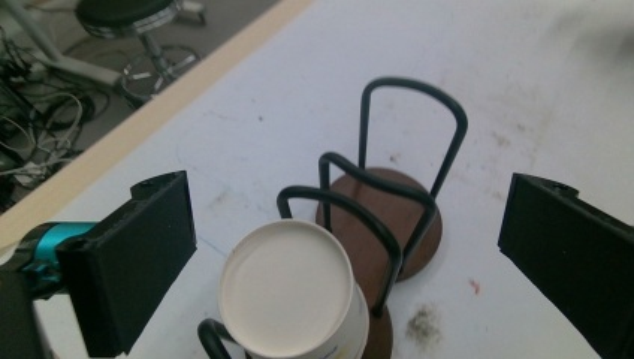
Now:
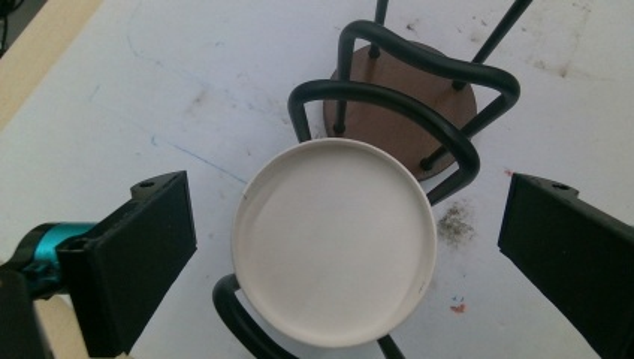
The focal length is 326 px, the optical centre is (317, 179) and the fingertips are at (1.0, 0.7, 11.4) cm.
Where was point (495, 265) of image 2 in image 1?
out of view
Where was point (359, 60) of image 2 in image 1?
[347, 181]
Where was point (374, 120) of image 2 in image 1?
[356, 229]
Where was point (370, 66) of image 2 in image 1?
[356, 187]
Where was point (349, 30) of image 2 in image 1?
[323, 157]
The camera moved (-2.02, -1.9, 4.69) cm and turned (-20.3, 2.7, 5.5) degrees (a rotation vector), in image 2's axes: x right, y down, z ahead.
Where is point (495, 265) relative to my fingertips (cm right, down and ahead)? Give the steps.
In image 1: out of view, so can't triangulate
Depth by eye ≈ 21.1 cm
Right of the camera ≈ 11.7 cm
Down from the camera ≈ 5.6 cm
Offset = (right, down, depth) - fingertips = (11.7, 5.6, 21.1) - (1.0, 0.7, 11.4) = (10.7, 4.9, 9.7) cm
Between the fingers? no
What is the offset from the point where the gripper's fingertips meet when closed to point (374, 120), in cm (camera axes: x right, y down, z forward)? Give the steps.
In image 1: (356, 229)
Lens distortion: small
Without the rotation = (356, 229) rotated by (20.3, -2.7, -5.5) degrees = (340, 109)
Disparity in x = 340 - 374 = -34 px
Pixels from centre = 340 - 317 = 23 px
Depth = (focal length · move right - pixels from centre · move ahead) / disparity = (326 · (-2.02) - 23 · 4.69) / (-34) = (-658.52 - 107.87) / (-34) = -766.39 / (-34) = 22.5 cm
Right of the camera = (x - centre x) · depth / focal length = (374 - 317) · 22.5 / 326 = 3.9 cm
Down from the camera = (y - centre y) · depth / focal length = (120 - 179) · 22.5 / 326 = -4.1 cm
Offset = (right, down, depth) - fingertips = (3.9, -4.1, 22.5) - (1.0, 0.7, 11.4) = (2.9, -4.8, 11.1) cm
Between the fingers? no
